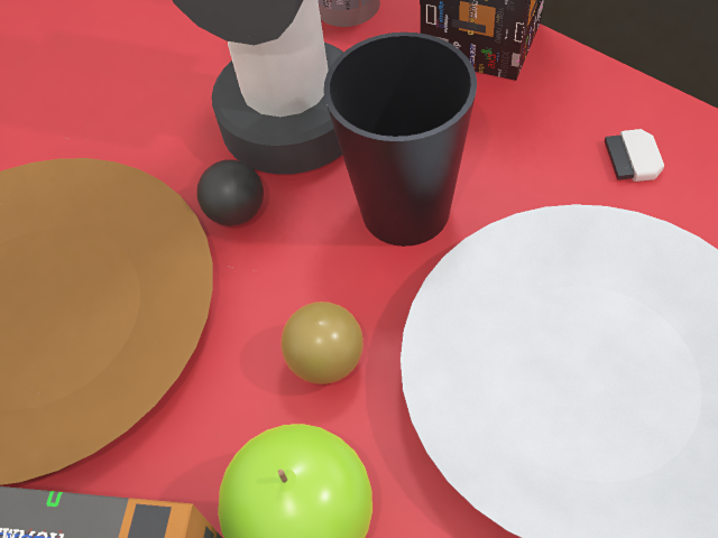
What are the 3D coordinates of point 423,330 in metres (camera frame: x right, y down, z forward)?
(0.034, 0.032, 0.408)

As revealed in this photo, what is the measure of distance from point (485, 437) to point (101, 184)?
282 millimetres

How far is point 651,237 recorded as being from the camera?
1.407 ft

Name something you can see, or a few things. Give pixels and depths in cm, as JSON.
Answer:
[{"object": "plug", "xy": [634, 155], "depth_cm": 47.5}, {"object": "plate", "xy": [572, 374], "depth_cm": 40.5}, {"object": "ball", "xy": [322, 342], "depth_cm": 38.6}, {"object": "cup", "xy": [402, 104], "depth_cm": 44.3}]

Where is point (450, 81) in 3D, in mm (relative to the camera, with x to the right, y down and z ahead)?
(48, -100, 414)

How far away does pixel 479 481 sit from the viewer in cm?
36.4

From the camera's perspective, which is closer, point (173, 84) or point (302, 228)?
point (302, 228)

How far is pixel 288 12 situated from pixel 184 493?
0.247m

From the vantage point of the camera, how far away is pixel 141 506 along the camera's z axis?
0.314 metres

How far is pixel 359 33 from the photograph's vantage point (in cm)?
56.7

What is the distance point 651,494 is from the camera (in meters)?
0.365

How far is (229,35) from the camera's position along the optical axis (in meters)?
0.416

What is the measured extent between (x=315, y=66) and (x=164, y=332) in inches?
7.02

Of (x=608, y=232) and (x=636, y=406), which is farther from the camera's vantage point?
(x=608, y=232)

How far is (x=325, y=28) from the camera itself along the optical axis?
0.573 meters

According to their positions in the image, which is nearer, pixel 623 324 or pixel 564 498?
pixel 564 498

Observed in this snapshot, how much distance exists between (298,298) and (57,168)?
0.184m

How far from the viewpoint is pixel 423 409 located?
1.256ft
